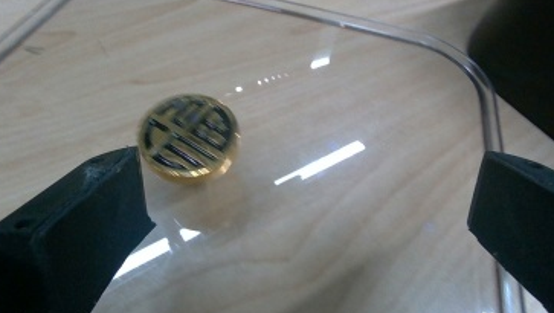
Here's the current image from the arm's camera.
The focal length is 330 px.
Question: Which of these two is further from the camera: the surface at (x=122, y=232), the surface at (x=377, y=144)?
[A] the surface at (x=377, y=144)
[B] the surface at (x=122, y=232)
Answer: A

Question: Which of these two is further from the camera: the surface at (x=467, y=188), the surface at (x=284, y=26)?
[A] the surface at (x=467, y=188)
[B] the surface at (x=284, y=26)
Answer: B

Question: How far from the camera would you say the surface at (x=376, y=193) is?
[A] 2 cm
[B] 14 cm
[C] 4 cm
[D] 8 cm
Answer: B

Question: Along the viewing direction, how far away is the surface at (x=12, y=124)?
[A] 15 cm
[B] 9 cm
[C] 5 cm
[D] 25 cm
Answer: A

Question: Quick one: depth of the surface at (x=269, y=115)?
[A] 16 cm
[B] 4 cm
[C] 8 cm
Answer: A

